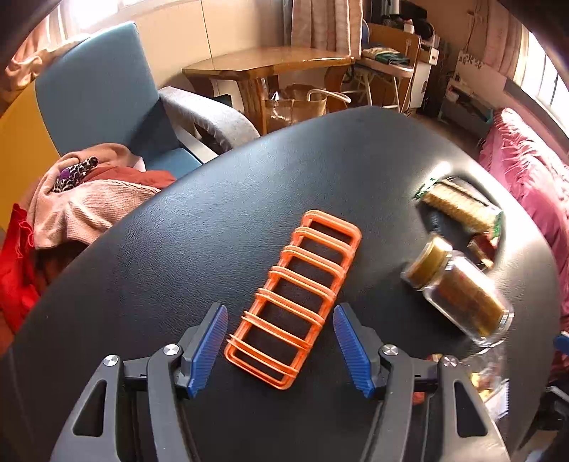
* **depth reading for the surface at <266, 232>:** 19.4 cm
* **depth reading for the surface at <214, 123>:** 33.2 cm
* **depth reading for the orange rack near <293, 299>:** 16.3 cm
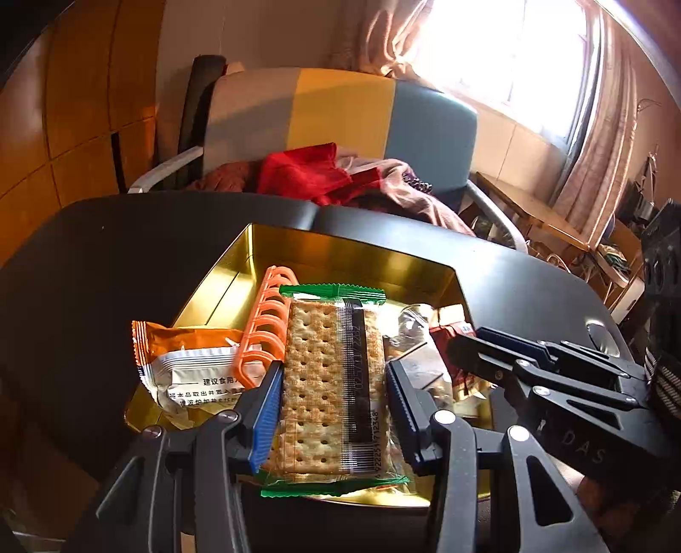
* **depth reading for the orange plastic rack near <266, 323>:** 18.9 cm
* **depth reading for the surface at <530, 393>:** 7.4 cm
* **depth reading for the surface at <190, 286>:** 30.4 cm
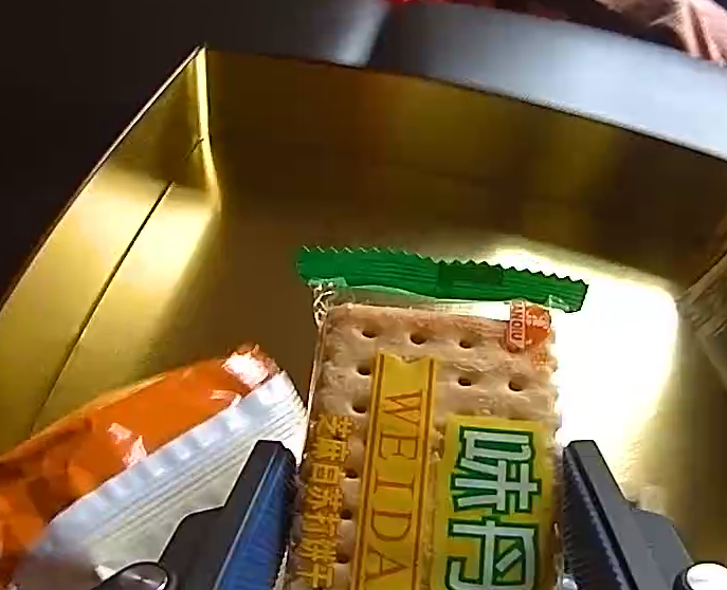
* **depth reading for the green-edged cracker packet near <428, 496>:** 10.8 cm
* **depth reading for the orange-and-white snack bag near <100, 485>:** 12.7 cm
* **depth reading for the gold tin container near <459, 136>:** 28.9 cm
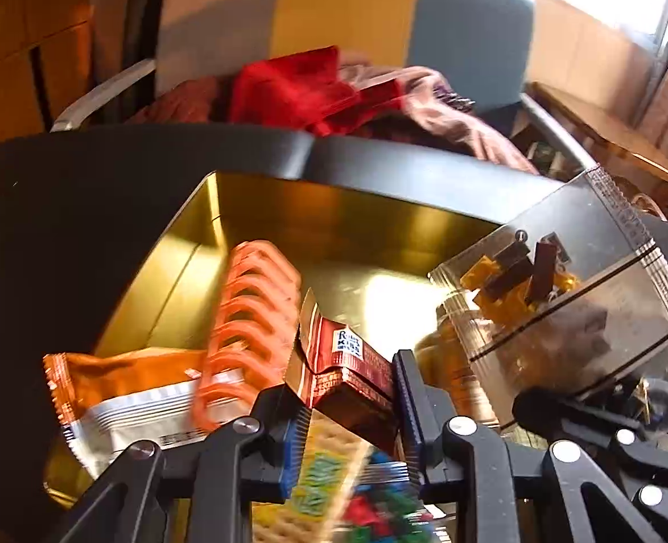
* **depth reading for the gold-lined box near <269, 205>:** 29.9 cm
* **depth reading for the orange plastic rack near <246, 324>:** 17.1 cm
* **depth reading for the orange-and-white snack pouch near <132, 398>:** 12.9 cm
